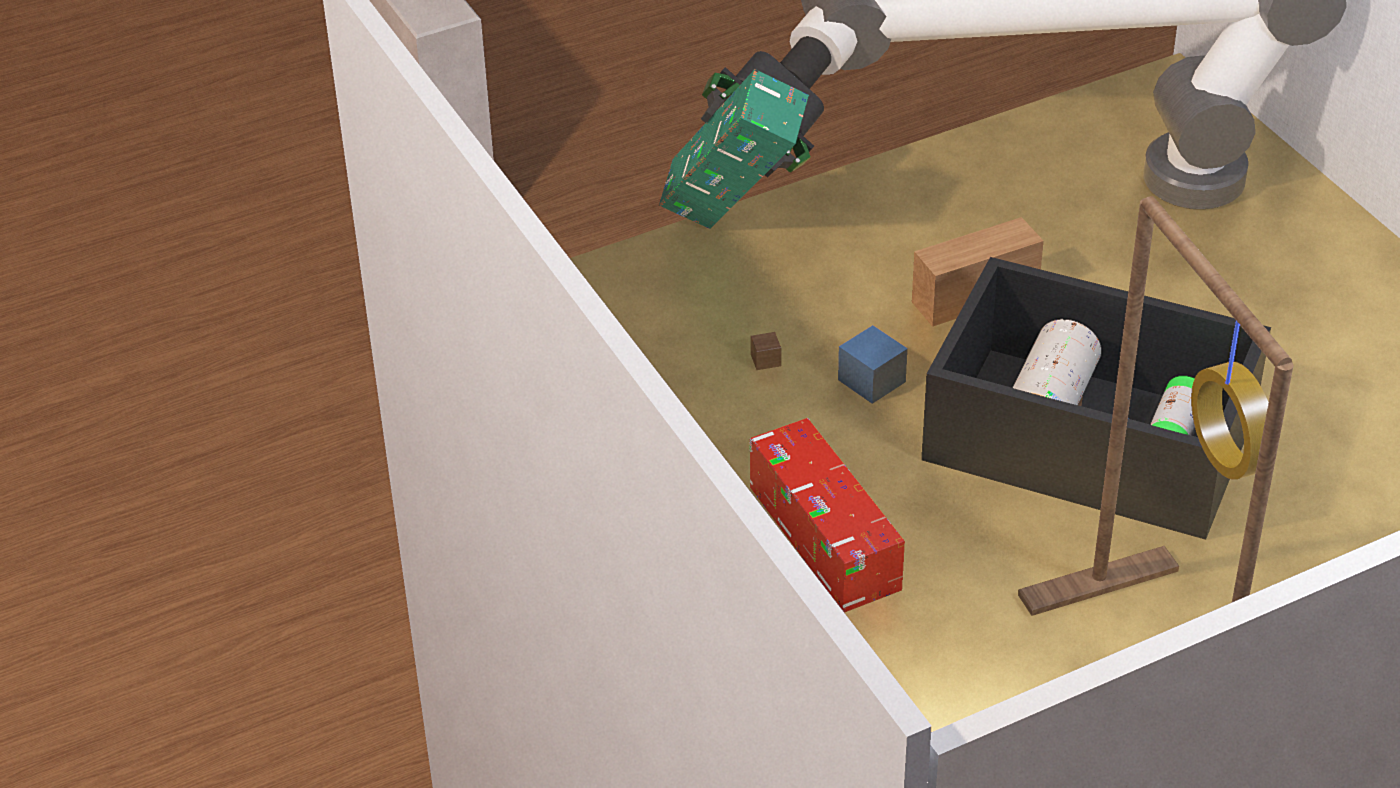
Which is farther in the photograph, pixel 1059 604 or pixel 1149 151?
pixel 1149 151

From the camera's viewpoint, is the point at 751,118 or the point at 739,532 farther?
the point at 751,118

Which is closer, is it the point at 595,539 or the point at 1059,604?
the point at 595,539

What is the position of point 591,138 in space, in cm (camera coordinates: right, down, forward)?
(-19.8, -46.7, 456.6)

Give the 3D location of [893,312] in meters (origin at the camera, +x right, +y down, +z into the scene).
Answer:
(0.213, -0.090, 2.752)

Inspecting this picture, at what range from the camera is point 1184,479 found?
244.6 centimetres

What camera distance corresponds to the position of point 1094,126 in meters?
3.001

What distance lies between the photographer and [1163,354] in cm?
260.4

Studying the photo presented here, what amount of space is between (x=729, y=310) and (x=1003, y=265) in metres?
0.321

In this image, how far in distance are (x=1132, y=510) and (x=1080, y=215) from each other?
49.3 centimetres

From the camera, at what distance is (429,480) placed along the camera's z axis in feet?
9.007

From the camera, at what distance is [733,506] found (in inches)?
74.16

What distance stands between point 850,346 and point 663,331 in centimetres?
22.2

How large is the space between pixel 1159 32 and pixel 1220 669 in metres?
3.103

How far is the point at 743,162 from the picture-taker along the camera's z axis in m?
2.723

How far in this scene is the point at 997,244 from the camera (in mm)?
2722

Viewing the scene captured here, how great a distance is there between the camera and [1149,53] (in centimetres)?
473.7

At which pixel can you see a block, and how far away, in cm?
(872, 364), 261.6 cm
